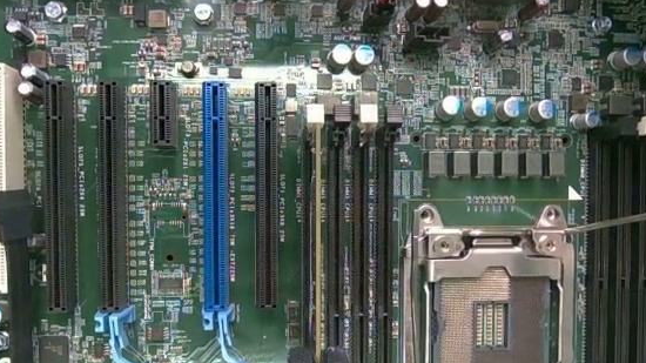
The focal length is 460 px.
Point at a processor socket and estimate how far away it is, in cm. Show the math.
Position in the image: (491, 289)
Opposite edges: (413, 322), (573, 318)
Apparent size = √((573 - 413)² + (322 - 318)²) = 160 px
Physical size ≈ 7.1 cm
Depth = focal length × physical size / apparent size = 460 × 7.1 / 160 = 20.4 cm
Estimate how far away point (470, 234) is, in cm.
19.4
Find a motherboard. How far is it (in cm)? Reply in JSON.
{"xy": [264, 169], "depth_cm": 18.8}
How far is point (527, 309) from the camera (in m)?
0.197
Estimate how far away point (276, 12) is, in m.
0.190
